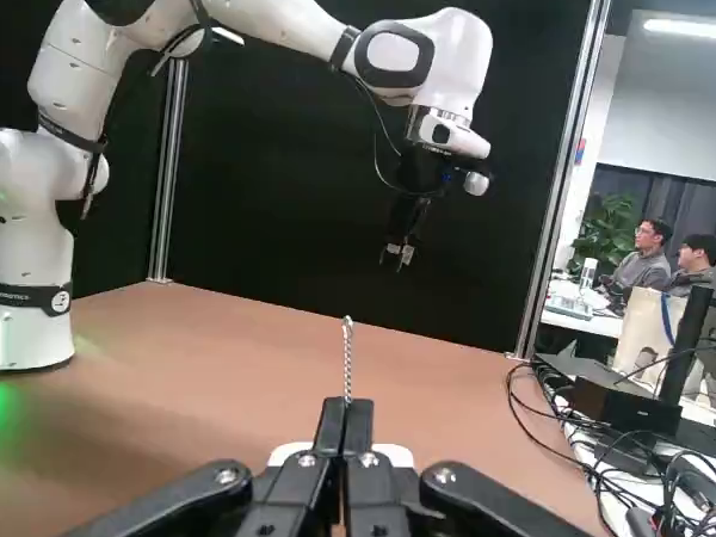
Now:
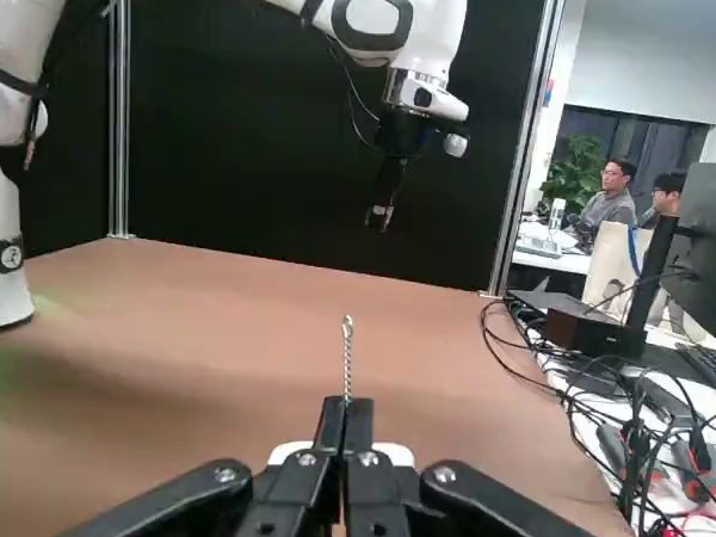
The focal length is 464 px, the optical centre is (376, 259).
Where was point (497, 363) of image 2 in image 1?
[521, 431]
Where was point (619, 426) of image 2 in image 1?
[651, 511]
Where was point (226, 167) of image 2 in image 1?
[262, 219]
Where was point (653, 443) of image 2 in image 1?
[688, 533]
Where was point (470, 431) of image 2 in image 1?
hidden
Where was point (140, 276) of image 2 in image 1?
[174, 321]
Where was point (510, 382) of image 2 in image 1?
[534, 452]
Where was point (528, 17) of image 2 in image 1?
[558, 88]
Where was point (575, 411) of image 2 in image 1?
[604, 490]
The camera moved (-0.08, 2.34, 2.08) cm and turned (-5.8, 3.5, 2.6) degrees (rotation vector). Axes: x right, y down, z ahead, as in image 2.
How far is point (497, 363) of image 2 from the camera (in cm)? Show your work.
Match in image 1: (521, 431)
Lens distortion: small
Corrected for the turn = (521, 431) rotated by (5.8, -3.5, -2.6) degrees = (493, 371)
Parallax in y = 371 − 363 = 8 px, too small to triangulate
Estimated depth ≈ 92.6 cm
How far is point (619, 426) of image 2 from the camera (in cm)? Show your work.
Match in image 1: (651, 511)
Lens distortion: small
Corrected for the turn = (651, 511) rotated by (5.8, -3.5, -2.6) degrees = (612, 435)
Parallax in y = 435 − 426 = 9 px, too small to triangulate
Estimated depth ≈ 74.3 cm
